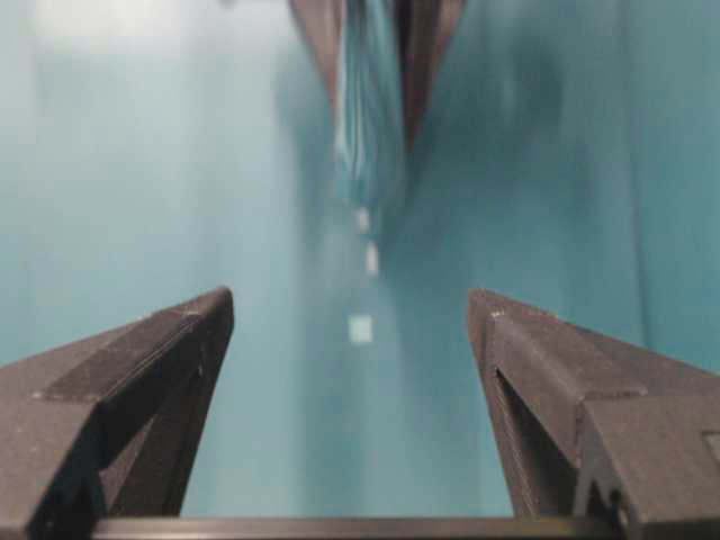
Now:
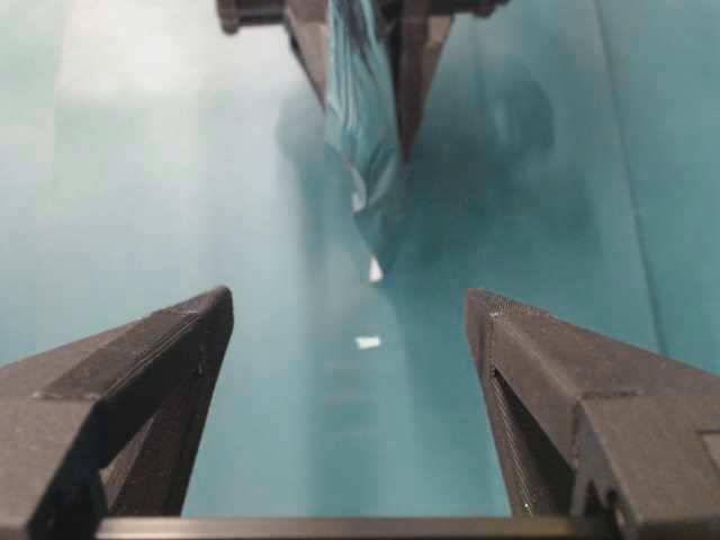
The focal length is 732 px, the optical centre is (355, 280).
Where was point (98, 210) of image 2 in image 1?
[88, 192]
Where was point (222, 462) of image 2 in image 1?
[221, 452]
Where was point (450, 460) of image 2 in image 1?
[443, 451]
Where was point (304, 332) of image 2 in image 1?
[301, 322]
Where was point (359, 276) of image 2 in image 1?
[357, 265]
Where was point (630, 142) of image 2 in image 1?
[638, 125]
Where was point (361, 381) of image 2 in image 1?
[358, 373]
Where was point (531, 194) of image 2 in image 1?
[534, 180]
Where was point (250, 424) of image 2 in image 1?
[248, 415]
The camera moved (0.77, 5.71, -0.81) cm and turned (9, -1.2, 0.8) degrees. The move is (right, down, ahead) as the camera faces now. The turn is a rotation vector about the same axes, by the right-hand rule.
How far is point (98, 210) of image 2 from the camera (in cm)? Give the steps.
Match in image 1: (88, 192)
Lens distortion: small
With the camera's turn undone = (88, 192) rotated by (-9, 1.2, -0.8) degrees = (106, 311)
Disparity in y = 311 − 210 = 101 px
Pixels from centre = 311 − 280 = 31 px
Depth = (focal length × move down − pixels from centre × move ahead) ÷ disparity = (732 × 5.71 − 31 × (-0.81)) ÷ 101 = (4179.72 − (-25.11)) ÷ 101 = 4204.83 ÷ 101 = 41.6 cm
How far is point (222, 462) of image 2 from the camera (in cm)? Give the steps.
Match in image 1: (221, 452)
Lens distortion: small
With the camera's turn undone = (221, 452) rotated by (-9, 1.2, -0.8) degrees = (234, 580)
Disparity in y = 580 − 462 = 118 px
Pixels from centre = 580 − 280 = 300 px
Depth = (focal length × move down − pixels from centre × move ahead) ÷ disparity = (732 × 5.71 − 300 × (-0.81)) ÷ 118 = (4179.72 − (-243)) ÷ 118 = 4422.72 ÷ 118 = 37.5 cm
